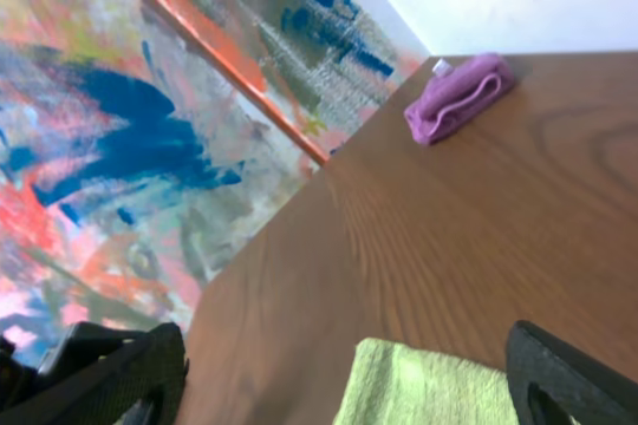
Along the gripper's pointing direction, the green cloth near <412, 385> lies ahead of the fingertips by 13.5 cm.
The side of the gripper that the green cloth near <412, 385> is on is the right.
